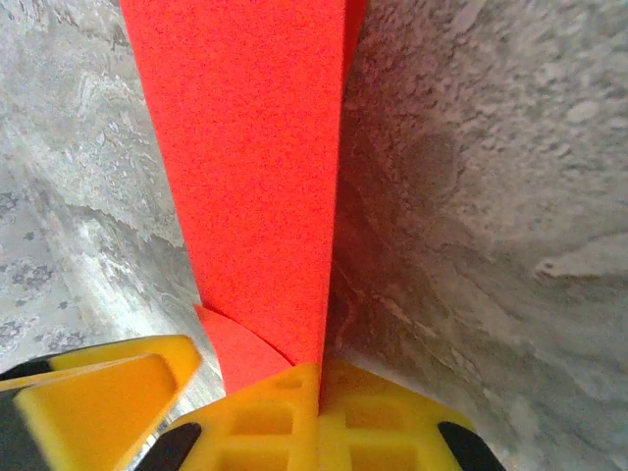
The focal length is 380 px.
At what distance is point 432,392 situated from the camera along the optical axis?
0.089 metres

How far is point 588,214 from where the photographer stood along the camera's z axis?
0.053 metres

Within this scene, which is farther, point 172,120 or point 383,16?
point 172,120

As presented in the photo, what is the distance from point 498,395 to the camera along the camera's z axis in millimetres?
76

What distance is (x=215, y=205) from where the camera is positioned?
114 millimetres

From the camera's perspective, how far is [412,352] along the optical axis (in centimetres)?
8.9

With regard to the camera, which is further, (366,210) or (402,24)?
(366,210)

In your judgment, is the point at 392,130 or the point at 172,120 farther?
the point at 172,120

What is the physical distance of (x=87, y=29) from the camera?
151mm

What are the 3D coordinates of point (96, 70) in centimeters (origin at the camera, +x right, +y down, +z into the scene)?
(-9.3, -7.0, 16.1)

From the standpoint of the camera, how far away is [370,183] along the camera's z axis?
3.09 inches

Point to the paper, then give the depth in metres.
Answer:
(245, 167), 0.099 metres

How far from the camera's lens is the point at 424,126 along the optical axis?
0.214 ft

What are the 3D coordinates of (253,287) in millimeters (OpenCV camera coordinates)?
(-19, 16, 119)

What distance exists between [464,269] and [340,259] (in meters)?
0.032

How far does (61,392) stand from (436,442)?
0.331 ft

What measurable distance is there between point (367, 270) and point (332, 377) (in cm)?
2.5

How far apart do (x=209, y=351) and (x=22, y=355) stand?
0.529 meters
